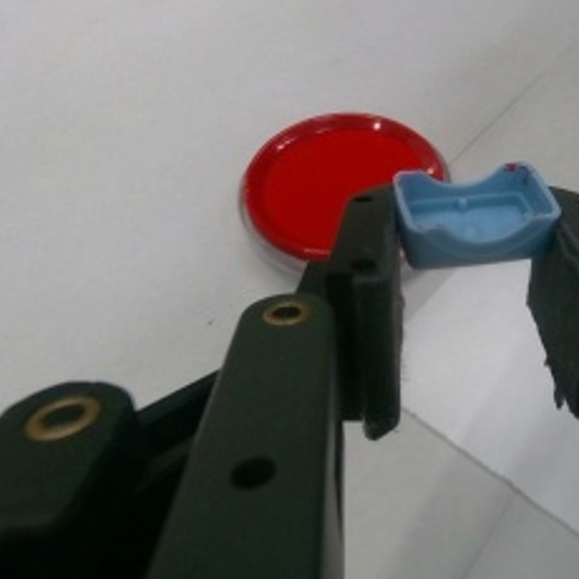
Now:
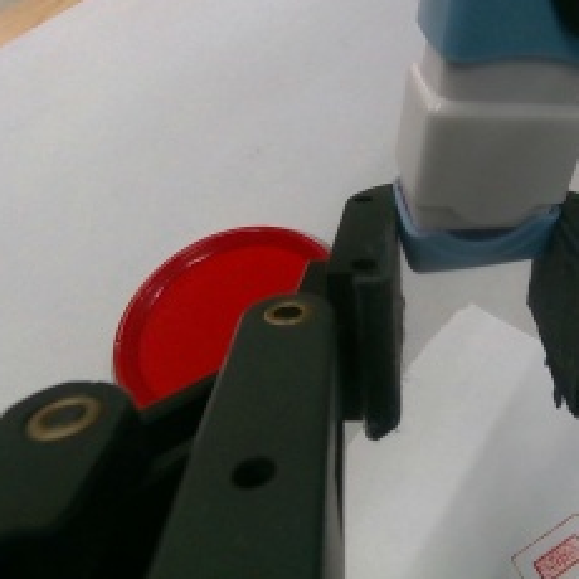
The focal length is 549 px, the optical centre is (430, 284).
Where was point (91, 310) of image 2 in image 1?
[200, 174]
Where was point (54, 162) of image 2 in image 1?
[142, 52]
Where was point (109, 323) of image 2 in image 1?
[218, 184]
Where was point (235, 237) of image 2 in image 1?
[338, 120]
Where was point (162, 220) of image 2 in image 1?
[255, 108]
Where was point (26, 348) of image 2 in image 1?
[143, 198]
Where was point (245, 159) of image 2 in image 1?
[326, 67]
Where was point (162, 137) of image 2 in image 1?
[245, 41]
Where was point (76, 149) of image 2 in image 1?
[163, 43]
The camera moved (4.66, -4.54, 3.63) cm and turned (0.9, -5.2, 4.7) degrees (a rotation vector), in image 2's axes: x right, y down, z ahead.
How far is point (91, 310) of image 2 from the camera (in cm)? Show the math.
Match in image 1: (200, 174)
Lens distortion: small
Without the rotation = (200, 174) rotated by (-0.9, 5.2, -4.7) degrees = (250, 203)
Shift in x = 250 − 91 = 159 px
Pixels from centre = 250 − 430 = -180 px
Depth = (focal length × move right − pixels from centre × move ahead) / shift = (549 × 4.66 − (-180) × 3.63) / 159 = (2558.34 − (-653.4)) / 159 = 3211.74 / 159 = 20.2 cm
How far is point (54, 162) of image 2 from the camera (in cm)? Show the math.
Match in image 1: (142, 52)
Lens distortion: small
Without the rotation = (142, 52) rotated by (-0.9, 5.2, -4.7) degrees = (188, 93)
Shift in x = 188 − 54 = 134 px
Pixels from centre = 188 − 430 = -242 px
Depth = (focal length × move right − pixels from centre × move ahead) / shift = (549 × 4.66 − (-242) × 3.63) / 134 = (2558.34 − (-878.46)) / 134 = 3436.8 / 134 = 25.6 cm
